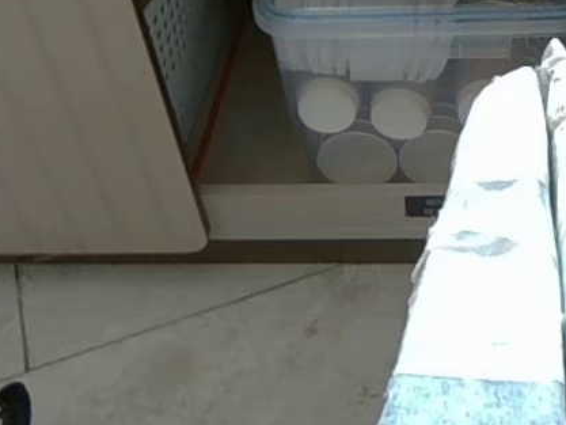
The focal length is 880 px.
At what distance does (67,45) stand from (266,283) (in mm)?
332

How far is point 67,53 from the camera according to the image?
0.736m

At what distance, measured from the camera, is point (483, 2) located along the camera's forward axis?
0.818m

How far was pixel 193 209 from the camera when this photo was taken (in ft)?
2.844

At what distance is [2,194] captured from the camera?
89.1 cm

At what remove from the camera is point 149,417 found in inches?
34.02

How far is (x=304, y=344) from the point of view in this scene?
885 millimetres

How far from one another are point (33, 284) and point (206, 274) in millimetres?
178

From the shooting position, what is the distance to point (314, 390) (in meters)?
0.850

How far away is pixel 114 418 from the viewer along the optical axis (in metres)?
0.871

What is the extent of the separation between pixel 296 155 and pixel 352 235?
0.108 metres

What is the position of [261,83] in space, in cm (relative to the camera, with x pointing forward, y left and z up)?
(102.6, 2.1, 14.9)

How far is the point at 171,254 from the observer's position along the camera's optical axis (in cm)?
97.6

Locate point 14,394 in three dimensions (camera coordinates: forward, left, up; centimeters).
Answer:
(85.4, 22.8, -15.8)

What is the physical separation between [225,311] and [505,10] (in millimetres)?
422

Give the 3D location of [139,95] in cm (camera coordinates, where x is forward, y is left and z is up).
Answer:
(76.2, 11.4, 9.8)
